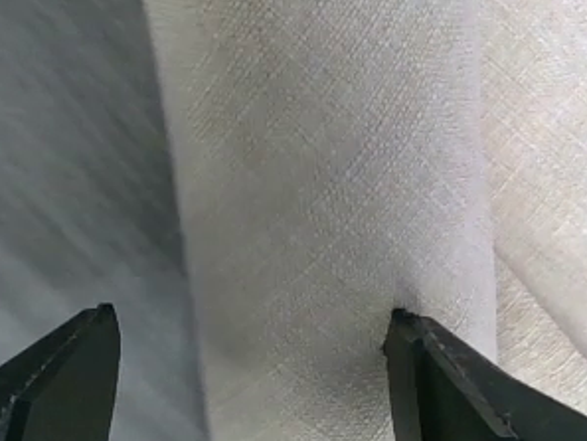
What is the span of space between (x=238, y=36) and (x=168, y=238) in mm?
52

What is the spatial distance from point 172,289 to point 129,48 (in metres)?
0.05

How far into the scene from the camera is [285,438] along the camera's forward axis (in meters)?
0.16

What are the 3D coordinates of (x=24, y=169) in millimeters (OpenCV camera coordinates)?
(-52, -10, 149)

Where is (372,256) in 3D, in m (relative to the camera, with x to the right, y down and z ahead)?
(0.015, 0.007, 0.145)

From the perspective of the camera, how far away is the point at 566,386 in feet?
0.67

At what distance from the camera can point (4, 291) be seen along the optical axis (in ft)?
0.52

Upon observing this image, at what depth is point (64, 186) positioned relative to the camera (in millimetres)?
152

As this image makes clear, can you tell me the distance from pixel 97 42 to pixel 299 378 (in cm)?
7.5

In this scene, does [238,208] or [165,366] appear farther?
[165,366]

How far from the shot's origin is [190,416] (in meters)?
0.18

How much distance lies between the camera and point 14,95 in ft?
0.47

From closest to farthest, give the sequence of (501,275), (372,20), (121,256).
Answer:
1. (372,20)
2. (121,256)
3. (501,275)

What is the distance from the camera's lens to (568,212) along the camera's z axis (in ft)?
0.61

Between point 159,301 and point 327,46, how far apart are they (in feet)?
0.23

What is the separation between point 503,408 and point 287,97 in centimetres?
6.3

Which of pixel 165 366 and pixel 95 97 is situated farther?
pixel 165 366

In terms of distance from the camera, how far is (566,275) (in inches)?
7.62

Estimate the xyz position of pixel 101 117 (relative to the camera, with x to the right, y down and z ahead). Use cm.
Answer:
(-3.7, -2.0, 14.9)

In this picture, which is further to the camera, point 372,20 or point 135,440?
point 135,440

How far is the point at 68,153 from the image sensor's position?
15.0 centimetres

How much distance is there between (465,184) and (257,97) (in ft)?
0.15

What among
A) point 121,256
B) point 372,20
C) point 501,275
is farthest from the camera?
point 501,275
